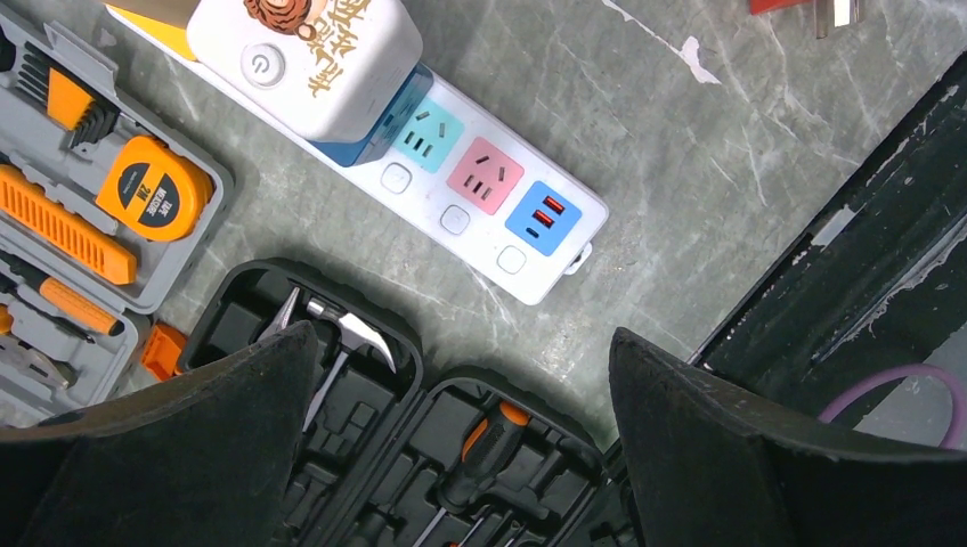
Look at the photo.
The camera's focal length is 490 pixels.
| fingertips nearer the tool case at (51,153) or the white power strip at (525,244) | The white power strip. |
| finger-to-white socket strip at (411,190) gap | 16 centimetres. |
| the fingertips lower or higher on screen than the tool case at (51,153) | Lower. |
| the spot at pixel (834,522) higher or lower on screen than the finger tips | Lower. |
